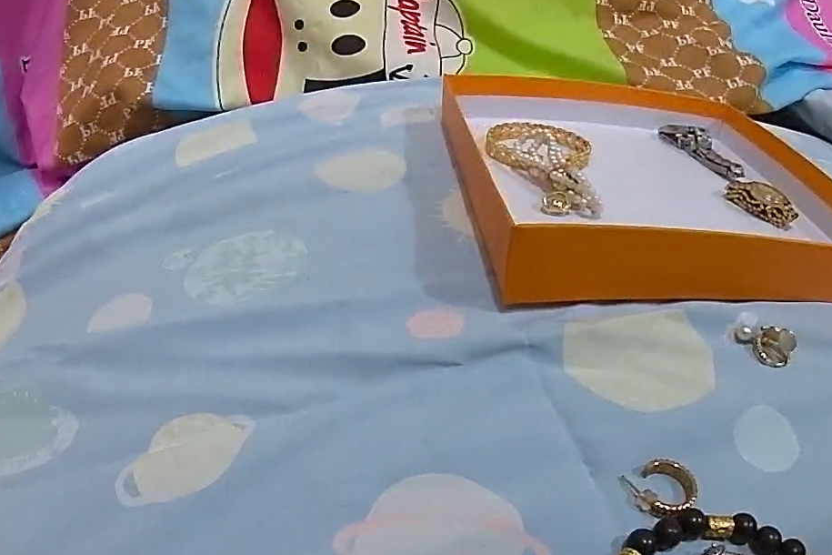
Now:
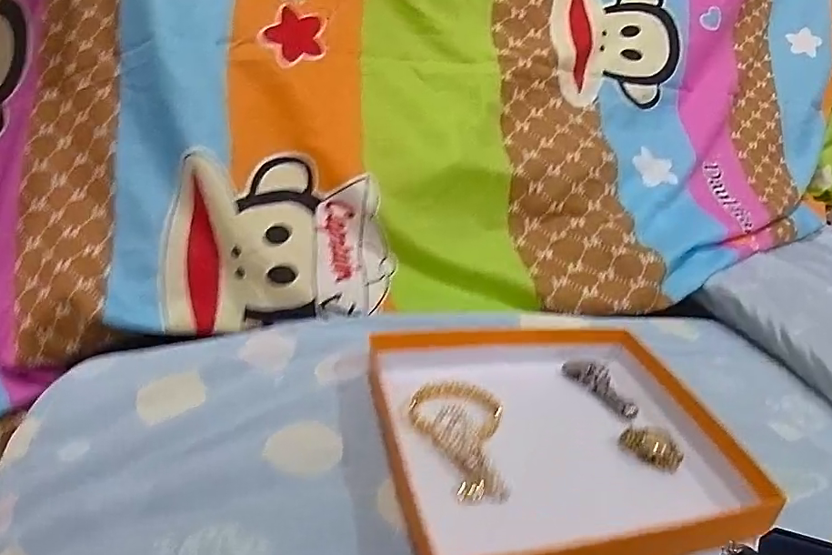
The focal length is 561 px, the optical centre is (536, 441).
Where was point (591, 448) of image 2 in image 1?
[693, 195]
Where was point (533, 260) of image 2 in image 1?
[623, 51]
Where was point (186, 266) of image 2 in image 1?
[244, 43]
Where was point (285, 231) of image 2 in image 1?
[352, 6]
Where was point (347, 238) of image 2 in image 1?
[422, 18]
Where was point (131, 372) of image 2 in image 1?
[174, 136]
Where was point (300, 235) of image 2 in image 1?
[369, 10]
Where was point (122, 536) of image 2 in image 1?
[133, 256]
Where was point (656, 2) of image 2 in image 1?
out of view
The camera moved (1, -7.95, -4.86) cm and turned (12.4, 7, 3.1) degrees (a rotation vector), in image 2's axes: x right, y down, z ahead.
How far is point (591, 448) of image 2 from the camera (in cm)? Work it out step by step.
Same point in image 1: (693, 195)
Lens distortion: too large to triangulate
Depth by eye ≈ 36.0 cm
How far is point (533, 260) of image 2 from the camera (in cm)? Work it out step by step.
Same point in image 1: (623, 51)
Lens distortion: too large to triangulate
Depth by eye ≈ 53.8 cm
